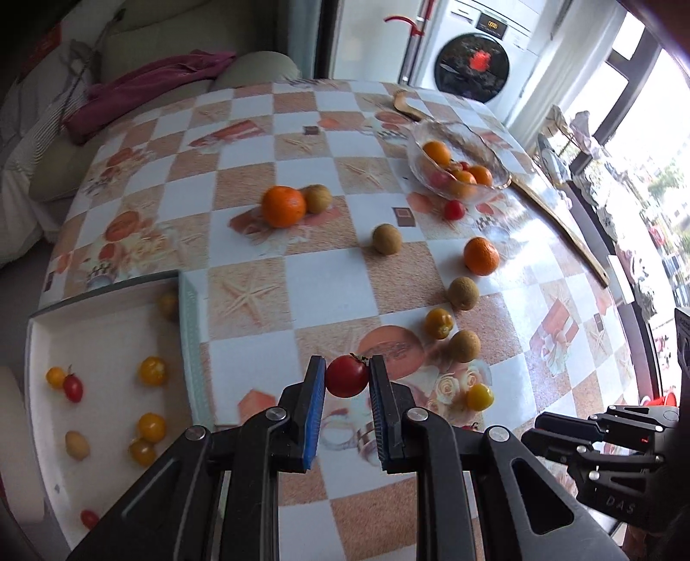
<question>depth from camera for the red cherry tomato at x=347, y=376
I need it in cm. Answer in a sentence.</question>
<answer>Measured from the camera, the red cherry tomato at x=347, y=376 is 11.5 centimetres away.</answer>
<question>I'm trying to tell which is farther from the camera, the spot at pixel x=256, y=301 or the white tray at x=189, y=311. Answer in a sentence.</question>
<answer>Between the spot at pixel x=256, y=301 and the white tray at x=189, y=311, the object deeper in the scene is the spot at pixel x=256, y=301.</answer>
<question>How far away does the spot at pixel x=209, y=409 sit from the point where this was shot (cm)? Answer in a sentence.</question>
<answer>Along the camera's viewing axis, the spot at pixel x=209, y=409 is 15.7 centimetres out.</answer>
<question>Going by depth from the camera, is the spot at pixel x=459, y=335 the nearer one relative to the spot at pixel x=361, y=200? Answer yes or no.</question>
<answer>yes</answer>
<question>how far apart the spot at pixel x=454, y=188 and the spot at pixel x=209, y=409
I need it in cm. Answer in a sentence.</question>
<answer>The distance of the spot at pixel x=454, y=188 from the spot at pixel x=209, y=409 is about 28.8 centimetres.</answer>
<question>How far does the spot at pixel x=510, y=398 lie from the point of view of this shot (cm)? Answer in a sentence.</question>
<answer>Relative to the camera, the spot at pixel x=510, y=398 sits at a depth of 18.8 centimetres.</answer>
